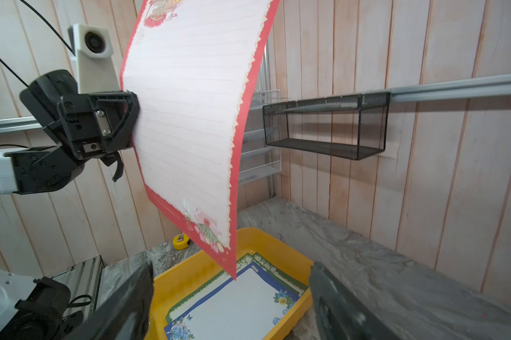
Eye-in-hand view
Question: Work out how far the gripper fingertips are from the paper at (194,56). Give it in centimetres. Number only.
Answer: 14.3

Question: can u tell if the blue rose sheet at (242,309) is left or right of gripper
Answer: right

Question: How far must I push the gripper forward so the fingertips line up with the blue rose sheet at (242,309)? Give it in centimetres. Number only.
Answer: 17.5

